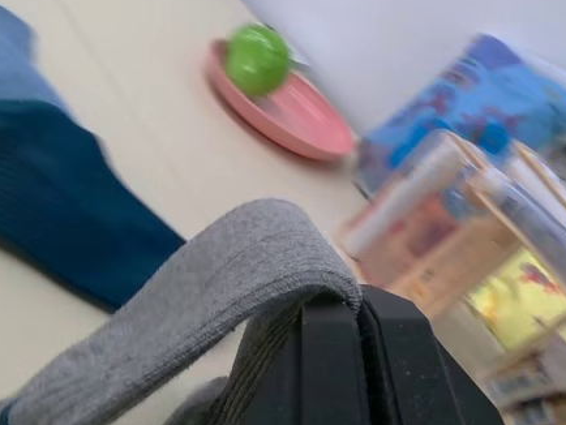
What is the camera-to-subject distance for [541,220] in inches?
13.38

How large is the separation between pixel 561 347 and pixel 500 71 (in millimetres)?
360

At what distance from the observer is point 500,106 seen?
556 mm

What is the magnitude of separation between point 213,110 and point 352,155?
0.21 m

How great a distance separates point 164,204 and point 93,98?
0.11 m

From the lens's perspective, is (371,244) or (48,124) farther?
(371,244)

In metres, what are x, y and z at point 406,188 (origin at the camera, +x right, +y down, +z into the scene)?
(0.103, -0.020, 0.422)

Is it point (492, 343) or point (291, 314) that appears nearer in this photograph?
point (291, 314)

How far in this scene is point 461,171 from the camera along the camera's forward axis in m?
0.40

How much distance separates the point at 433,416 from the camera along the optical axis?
0.06 meters

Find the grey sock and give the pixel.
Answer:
(154, 331)

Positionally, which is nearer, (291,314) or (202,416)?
(291,314)

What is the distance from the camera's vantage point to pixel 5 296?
23.0 cm

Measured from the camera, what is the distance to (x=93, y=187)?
0.28 m

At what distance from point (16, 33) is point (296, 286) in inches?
14.52

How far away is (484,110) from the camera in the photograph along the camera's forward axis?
21.97 inches

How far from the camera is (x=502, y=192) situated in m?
0.36

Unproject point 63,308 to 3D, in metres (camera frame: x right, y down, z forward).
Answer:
(-0.104, 0.046, 0.243)
